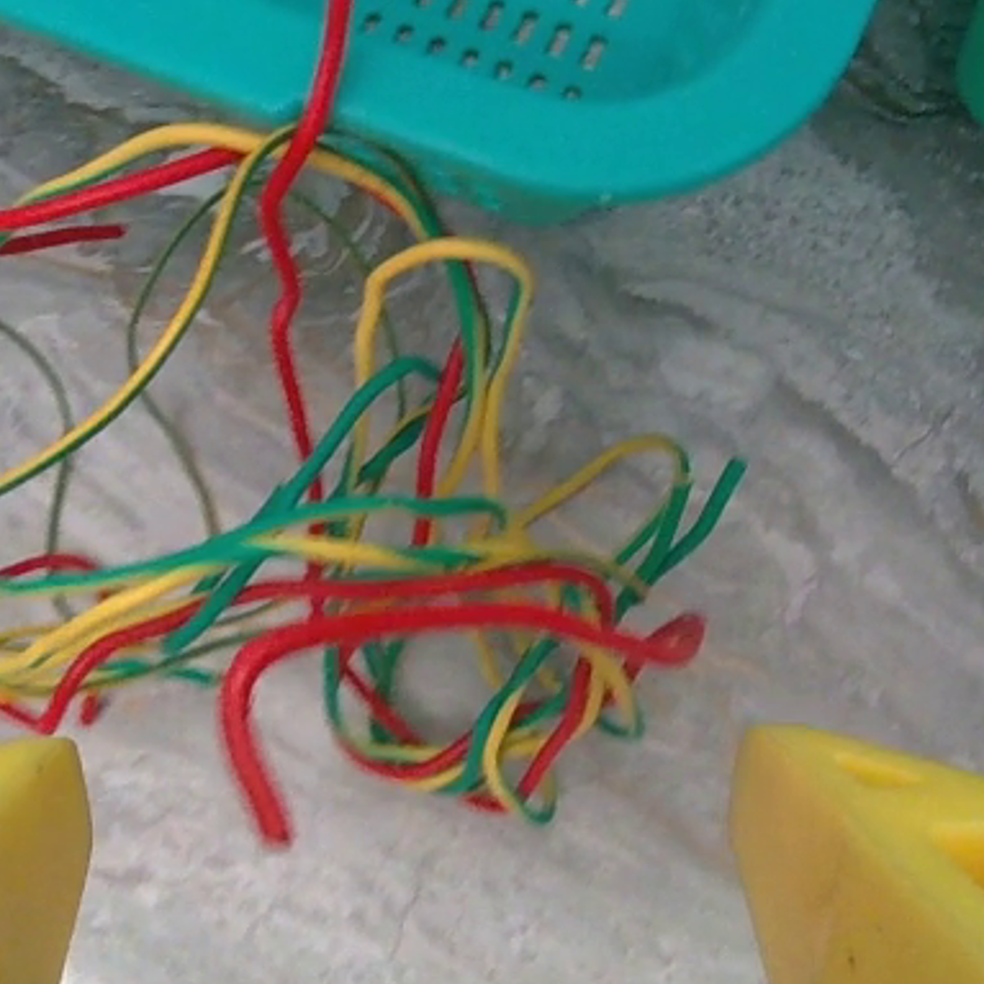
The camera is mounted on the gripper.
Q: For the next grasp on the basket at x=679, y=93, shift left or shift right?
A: Right
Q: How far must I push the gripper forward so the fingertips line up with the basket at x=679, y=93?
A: 6.0 centimetres
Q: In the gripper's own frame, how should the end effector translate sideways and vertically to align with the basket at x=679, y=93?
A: 3.4 centimetres to the right, then 5.3 centimetres up
